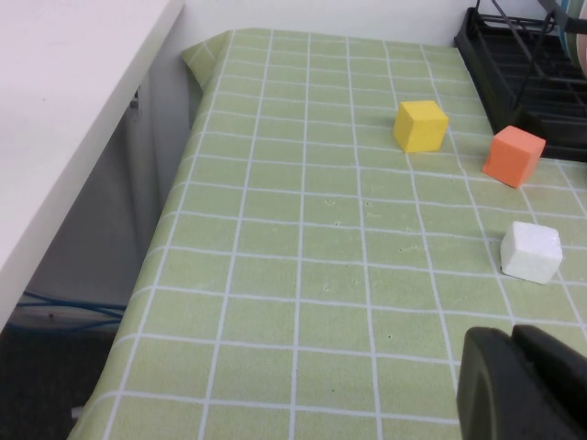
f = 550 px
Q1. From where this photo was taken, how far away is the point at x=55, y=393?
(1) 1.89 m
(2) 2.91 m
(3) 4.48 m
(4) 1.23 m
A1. 4

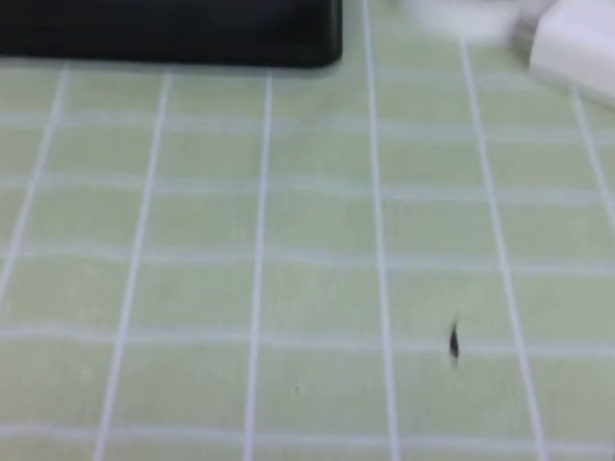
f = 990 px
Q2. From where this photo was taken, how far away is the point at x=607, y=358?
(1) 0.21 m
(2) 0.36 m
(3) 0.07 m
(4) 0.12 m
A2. 2

